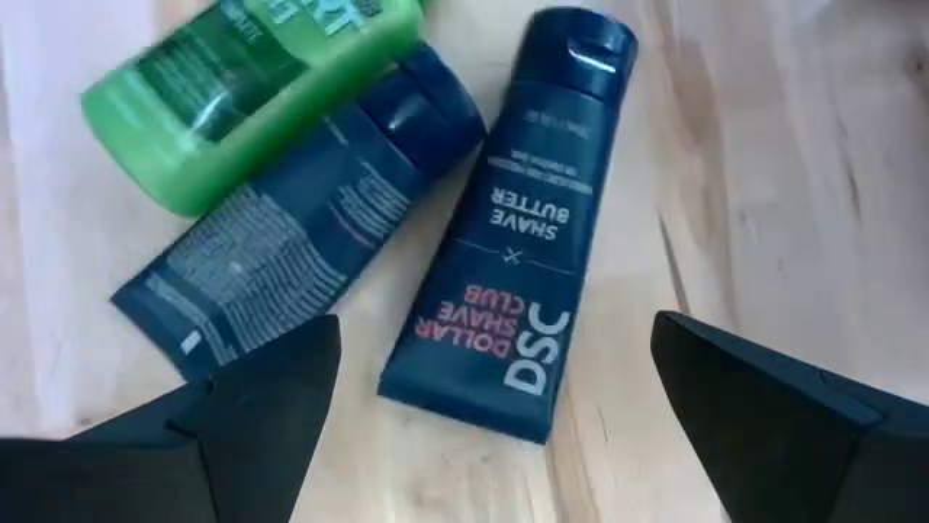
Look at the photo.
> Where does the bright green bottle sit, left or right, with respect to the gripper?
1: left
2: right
1
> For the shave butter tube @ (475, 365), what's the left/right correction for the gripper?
left 0.007 m
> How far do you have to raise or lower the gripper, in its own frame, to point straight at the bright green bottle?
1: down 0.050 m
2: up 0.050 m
2
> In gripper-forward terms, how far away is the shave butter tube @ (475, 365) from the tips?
0.006 m
